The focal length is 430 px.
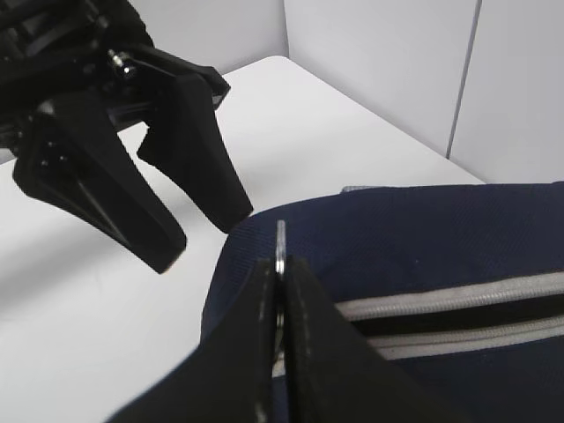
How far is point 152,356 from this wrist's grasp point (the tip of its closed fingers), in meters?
0.327

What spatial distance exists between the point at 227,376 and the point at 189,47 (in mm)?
716

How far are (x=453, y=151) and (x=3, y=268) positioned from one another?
1.808ft

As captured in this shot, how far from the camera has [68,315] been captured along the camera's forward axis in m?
0.445

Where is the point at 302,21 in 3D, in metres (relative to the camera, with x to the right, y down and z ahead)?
(0.031, -0.288, 0.721)

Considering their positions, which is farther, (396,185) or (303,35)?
(303,35)

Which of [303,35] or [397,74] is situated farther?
[303,35]

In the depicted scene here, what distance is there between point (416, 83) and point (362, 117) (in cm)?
10.8

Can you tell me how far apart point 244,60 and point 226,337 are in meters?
0.758

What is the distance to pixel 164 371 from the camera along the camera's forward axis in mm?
387

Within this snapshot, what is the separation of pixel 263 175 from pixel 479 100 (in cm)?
26.7

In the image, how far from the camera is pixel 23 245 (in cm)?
52.8

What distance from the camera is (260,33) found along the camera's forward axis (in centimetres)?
77.1

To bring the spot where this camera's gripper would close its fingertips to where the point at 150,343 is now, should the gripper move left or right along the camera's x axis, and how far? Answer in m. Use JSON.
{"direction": "left", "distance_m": 0.125}

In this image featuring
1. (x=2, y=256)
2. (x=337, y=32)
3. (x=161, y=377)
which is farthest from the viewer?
(x=337, y=32)

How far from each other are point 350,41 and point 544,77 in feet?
0.971

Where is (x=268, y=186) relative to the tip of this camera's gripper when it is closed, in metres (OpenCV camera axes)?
(-0.019, -0.037, 0.429)

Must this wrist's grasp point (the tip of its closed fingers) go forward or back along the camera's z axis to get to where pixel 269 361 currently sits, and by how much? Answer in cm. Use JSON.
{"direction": "back", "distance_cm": 4.9}

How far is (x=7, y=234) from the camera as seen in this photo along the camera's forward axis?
0.545 m

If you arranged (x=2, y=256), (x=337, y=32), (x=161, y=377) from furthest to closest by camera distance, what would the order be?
(x=337, y=32), (x=2, y=256), (x=161, y=377)

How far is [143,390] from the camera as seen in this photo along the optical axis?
14.83 inches

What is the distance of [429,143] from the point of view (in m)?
0.564

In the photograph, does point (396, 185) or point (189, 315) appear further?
point (396, 185)

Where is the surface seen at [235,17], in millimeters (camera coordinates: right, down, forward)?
(-81, -298, 728)

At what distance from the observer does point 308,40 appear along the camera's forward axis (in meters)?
0.730

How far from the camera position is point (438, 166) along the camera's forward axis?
536mm

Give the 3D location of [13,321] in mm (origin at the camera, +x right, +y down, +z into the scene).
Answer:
(-279, 130, 449)
